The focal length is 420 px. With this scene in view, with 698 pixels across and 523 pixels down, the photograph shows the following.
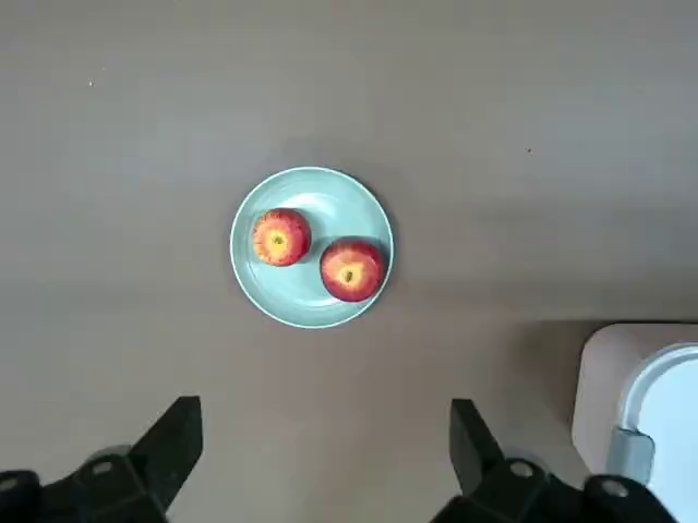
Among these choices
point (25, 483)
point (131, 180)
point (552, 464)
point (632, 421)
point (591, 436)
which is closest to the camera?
point (25, 483)

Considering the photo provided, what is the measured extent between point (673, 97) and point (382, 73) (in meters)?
0.342

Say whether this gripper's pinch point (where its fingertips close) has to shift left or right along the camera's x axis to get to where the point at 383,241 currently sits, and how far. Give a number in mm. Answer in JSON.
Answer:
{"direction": "right", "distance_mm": 48}

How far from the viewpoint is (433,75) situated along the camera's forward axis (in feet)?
1.632

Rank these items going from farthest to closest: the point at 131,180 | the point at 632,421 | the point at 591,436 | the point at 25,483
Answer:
the point at 131,180, the point at 591,436, the point at 632,421, the point at 25,483

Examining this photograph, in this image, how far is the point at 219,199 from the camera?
535 mm

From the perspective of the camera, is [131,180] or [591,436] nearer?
[591,436]

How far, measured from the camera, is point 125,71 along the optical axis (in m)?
0.510

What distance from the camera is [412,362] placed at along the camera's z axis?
0.566 metres

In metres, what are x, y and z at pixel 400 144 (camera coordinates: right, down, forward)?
(0.061, -0.150, 0.514)

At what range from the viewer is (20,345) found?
584mm

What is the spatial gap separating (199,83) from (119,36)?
0.108 meters

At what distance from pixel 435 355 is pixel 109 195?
472mm

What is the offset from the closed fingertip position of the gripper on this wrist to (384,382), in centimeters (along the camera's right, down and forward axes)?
(5.4, 10.6, 41.7)

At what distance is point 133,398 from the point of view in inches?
23.34

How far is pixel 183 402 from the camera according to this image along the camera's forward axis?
0.432 feet

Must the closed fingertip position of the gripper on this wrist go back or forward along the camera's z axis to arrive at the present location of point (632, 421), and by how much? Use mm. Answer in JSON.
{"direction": "forward", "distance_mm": 248}

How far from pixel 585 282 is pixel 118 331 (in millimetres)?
622

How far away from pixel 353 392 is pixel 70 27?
0.576m

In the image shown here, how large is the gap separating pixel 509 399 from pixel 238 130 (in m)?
0.499

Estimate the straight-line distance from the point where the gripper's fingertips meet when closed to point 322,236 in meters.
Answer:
0.386

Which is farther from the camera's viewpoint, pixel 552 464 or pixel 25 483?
pixel 552 464

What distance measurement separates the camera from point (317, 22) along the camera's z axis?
491 mm

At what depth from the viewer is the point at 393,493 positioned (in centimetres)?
60.4

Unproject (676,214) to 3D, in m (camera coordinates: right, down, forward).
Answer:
(0.401, -0.066, 0.516)

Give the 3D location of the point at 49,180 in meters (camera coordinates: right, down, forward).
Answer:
(-0.387, -0.112, 0.539)
